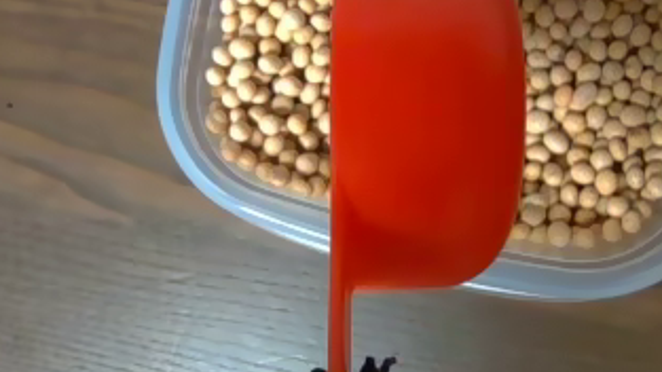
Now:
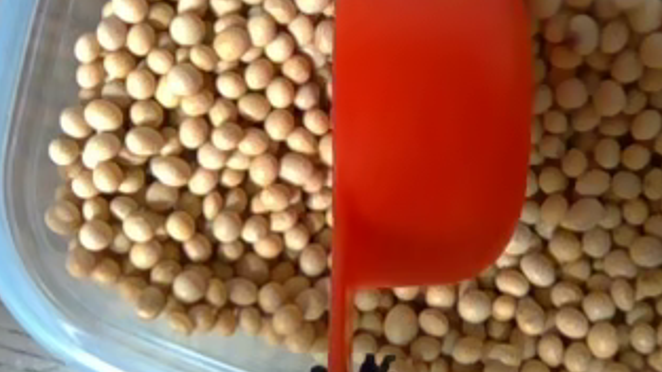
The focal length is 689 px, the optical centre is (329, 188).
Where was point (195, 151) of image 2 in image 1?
[303, 70]
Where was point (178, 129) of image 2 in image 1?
[291, 56]
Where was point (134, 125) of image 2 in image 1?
[262, 54]
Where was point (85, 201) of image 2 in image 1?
[231, 110]
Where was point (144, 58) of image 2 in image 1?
[267, 8]
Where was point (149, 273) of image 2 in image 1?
[277, 157]
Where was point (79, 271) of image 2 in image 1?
[231, 157]
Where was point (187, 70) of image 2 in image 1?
[296, 13]
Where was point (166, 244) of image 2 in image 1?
[287, 137]
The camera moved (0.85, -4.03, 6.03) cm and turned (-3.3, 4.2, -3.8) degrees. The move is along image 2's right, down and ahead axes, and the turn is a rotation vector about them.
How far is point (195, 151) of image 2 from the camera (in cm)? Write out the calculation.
Match in image 1: (303, 70)
Lens distortion: small
Corrected for the turn = (303, 70) rotated by (3.3, -4.2, 3.8) degrees = (261, 25)
Disparity in y = 25 − 151 = -126 px
Pixels from centre = 25 − 188 = -163 px
Depth = (focal length × move down − pixels from centre × move ahead) / disparity = (689 × (-4.03) − (-163) × 6.03) / (-126) = (-2776.67 − (-982.89)) / (-126) = -1793.78 / (-126) = 14.2 cm
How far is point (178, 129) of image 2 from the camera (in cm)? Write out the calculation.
Match in image 1: (291, 56)
Lens distortion: small
Corrected for the turn = (291, 56) rotated by (3.3, -4.2, 3.8) degrees = (250, 9)
Disparity in y = 9 − 129 = -120 px
Pixels from centre = 9 − 188 = -179 px
Depth = (focal length × move down − pixels from centre × move ahead) / disparity = (689 × (-4.03) − (-179) × 6.03) / (-120) = (-2776.67 − (-1079.37)) / (-120) = -1697.3 / (-120) = 14.1 cm
